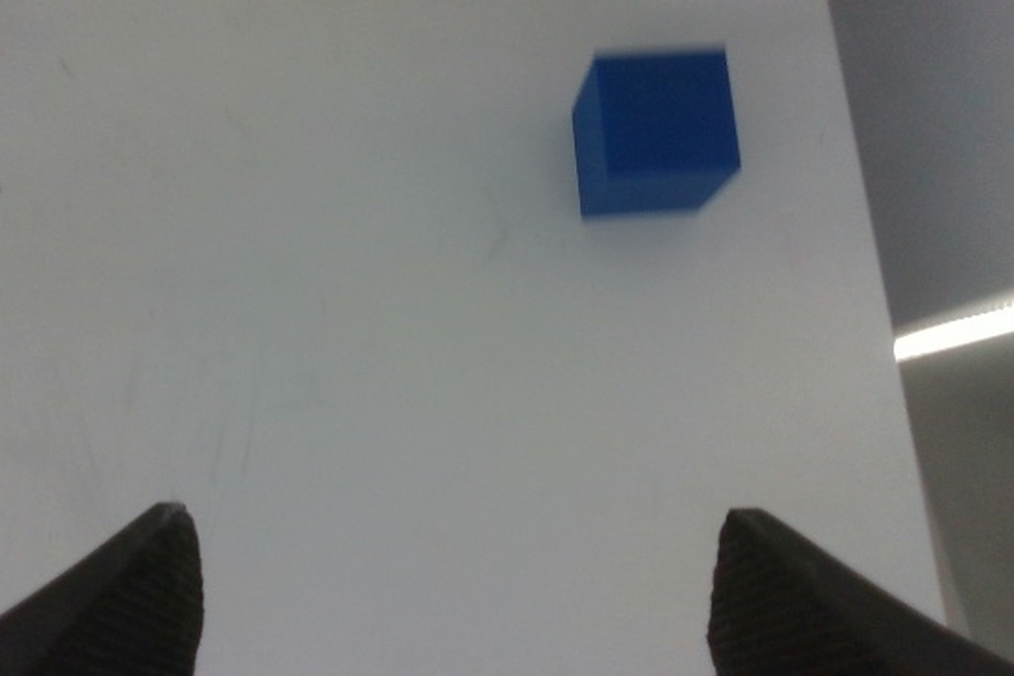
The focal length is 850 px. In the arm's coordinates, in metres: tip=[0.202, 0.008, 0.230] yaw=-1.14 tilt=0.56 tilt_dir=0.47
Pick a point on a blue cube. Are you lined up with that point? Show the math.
Blue cube: pixel (652, 113)
Going straight down, the gripper lands at: (445, 533)
Error right in the image ≈ 0.075 m
Error up in the image ≈ 0.151 m
Image right, in the arm's axes = (cos(yaw), sin(yaw)) = (cos(-1.14), sin(-1.14)) = (0.418, -0.909)
Image up, in the arm's axes = (-sin(yaw), cos(yaw)) = (0.909, 0.418)
Move = error right * image right + error up * image up = 0.075 * (0.418, -0.909) + 0.151 * (0.909, 0.418) = (0.169, -0.005) m
New position = tip + move = (0.202, 0.008) + (0.169, -0.005) = (0.371, 0.003) m
Length of the move = sqrt(0.169^2 + (-0.005)^2) = 0.169 m
Lined up (within 0.02 m)? 0.169 >= 0.02, so no
